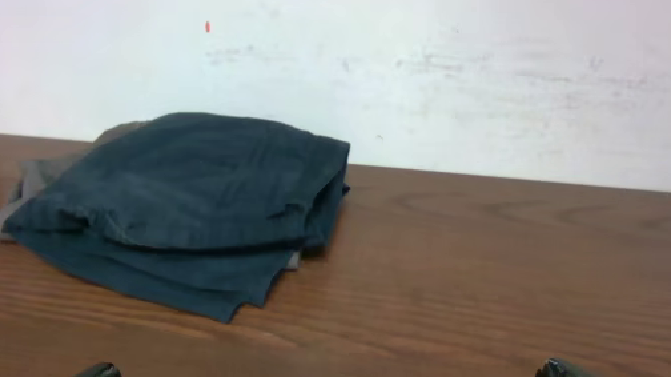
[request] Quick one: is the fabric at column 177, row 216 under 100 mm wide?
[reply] no
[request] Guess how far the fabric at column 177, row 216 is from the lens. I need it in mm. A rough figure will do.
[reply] Looks like 385 mm.
